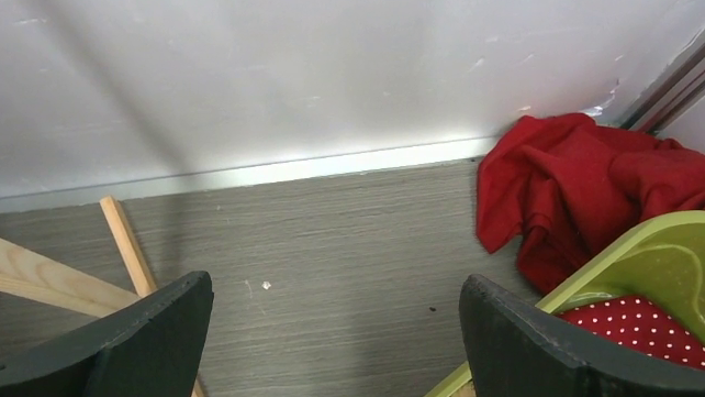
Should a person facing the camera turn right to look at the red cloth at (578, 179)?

no

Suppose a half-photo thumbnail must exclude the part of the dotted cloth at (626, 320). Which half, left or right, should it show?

left

